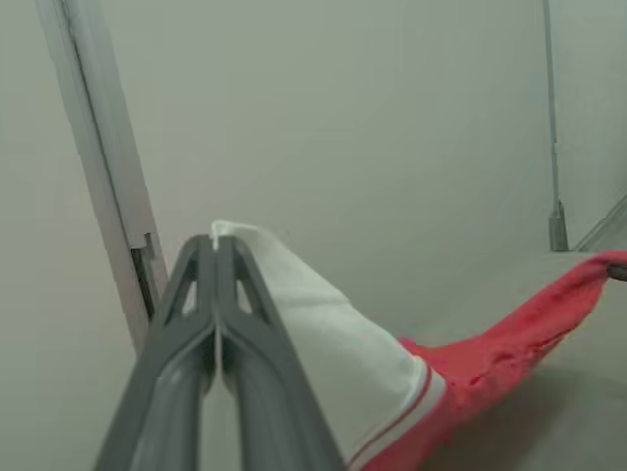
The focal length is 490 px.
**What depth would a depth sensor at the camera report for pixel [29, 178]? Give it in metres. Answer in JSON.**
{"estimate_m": 0.463}

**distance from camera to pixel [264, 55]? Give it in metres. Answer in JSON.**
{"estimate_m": 0.638}

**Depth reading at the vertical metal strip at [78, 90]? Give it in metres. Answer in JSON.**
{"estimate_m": 0.492}

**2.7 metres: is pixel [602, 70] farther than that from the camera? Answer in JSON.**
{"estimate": false}

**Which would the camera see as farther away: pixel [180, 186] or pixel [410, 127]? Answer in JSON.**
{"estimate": "pixel [410, 127]"}

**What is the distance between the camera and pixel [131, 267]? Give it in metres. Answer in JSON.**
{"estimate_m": 0.555}

